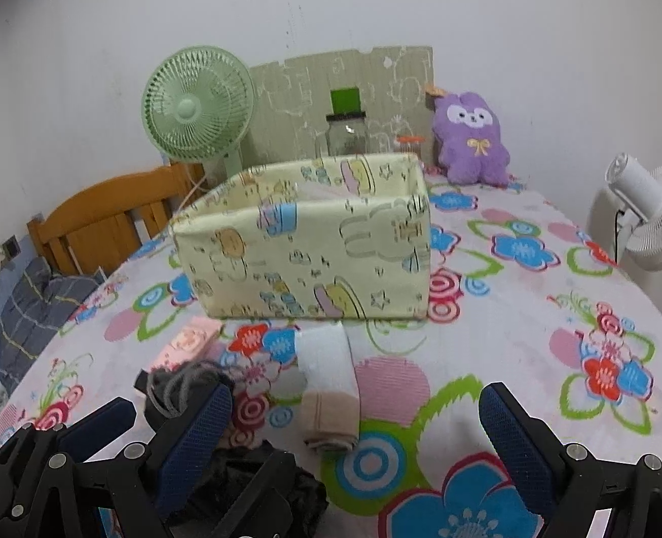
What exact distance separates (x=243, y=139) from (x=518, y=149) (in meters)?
0.64

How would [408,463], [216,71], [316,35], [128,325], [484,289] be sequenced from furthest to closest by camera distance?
1. [316,35]
2. [216,71]
3. [128,325]
4. [484,289]
5. [408,463]

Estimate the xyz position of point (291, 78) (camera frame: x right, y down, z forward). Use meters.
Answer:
(-0.094, -0.420, 0.592)

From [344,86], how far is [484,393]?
2.164 ft

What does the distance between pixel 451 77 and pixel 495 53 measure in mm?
126

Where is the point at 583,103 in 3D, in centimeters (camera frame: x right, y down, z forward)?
(58.3, -42.1, 48.2)

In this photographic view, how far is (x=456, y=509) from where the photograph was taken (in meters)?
0.11

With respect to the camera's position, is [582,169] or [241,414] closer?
[241,414]

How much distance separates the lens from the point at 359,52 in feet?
1.79

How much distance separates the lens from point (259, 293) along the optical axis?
237 millimetres

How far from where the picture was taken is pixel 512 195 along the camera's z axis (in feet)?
1.47

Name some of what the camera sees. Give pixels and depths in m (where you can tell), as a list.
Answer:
- white fan (656, 214)
- purple plush (471, 138): 0.488 m

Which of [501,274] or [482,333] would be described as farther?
[501,274]

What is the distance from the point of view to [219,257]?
8.80 inches

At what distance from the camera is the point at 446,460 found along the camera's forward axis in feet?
0.43

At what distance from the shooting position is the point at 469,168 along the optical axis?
0.49 m

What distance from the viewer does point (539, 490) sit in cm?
5.2

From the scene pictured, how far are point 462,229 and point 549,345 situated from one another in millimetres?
204
